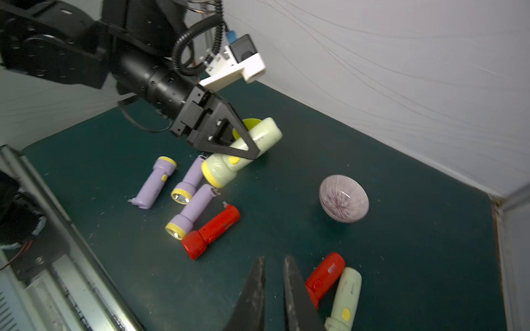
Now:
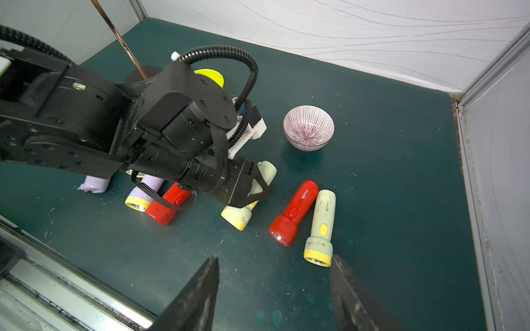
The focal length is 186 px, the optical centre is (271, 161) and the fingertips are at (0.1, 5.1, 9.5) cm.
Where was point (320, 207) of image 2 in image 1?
[344, 286]
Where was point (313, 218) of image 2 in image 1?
[336, 297]
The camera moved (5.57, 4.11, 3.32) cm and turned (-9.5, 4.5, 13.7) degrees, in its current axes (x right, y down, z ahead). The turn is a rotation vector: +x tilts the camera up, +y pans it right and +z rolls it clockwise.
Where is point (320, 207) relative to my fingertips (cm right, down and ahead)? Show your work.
Same point in image 1: (344, 286)
Lens distortion: small
Corrected for the turn = (344, 286) rotated by (9.5, -4.5, -13.7) degrees = (343, 226)
Shift in x = 343 - 320 = 23 px
Pixels from centre = 343 - 271 = 72 px
Depth = (focal length · move right - pixels from centre · move ahead) / shift = (186 · 5.57 - 72 · 3.32) / 23 = (1036.02 - 239.04) / 23 = 796.98 / 23 = 34.7 cm
Right of the camera ≈ 9.1 cm
Down from the camera ≈ 7.9 cm
From the fingertips = (right, down, depth) - fingertips = (9.1, 7.9, 34.7) - (0.1, 5.1, 9.5) = (9.0, 2.8, 25.2) cm
Would the fingertips close on that exact spot? no
